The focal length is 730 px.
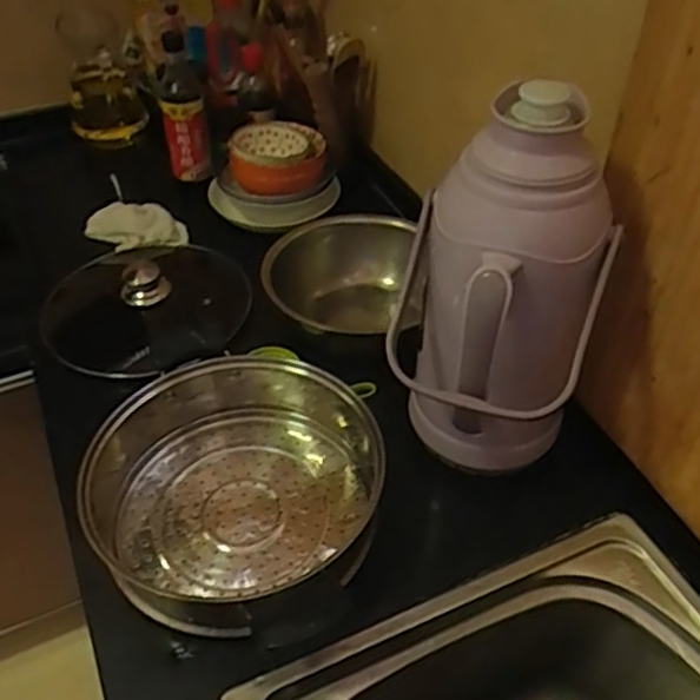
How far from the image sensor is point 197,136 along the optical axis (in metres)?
1.15

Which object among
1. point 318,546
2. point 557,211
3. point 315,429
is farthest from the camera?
point 315,429

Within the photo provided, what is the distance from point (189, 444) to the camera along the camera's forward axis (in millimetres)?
817

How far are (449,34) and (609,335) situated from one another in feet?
1.59

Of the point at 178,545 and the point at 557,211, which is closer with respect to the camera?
the point at 557,211

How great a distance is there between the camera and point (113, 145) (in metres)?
1.35

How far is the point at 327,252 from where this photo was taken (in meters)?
0.96

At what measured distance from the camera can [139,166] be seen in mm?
1364

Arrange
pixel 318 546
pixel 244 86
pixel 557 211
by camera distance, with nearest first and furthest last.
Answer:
pixel 557 211 → pixel 318 546 → pixel 244 86

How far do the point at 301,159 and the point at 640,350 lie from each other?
590mm

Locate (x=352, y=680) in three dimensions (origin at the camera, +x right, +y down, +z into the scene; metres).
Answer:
(0.003, 0.285, 0.630)

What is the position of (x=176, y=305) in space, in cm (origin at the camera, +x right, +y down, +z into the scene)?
(-24.7, -6.3, 103.9)

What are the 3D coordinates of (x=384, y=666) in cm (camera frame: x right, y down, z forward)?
(3.0, 27.6, 63.8)

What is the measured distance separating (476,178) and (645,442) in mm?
326

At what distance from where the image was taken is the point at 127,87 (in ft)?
4.33

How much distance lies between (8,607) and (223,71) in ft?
3.31

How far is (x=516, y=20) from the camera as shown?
2.748 feet

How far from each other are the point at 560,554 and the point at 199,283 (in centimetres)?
62.4

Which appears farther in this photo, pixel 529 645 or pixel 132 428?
pixel 132 428

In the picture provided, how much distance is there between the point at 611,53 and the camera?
2.387 feet

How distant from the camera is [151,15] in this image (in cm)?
133.5

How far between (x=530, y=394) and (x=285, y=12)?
905 millimetres

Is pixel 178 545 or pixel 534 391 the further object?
pixel 178 545
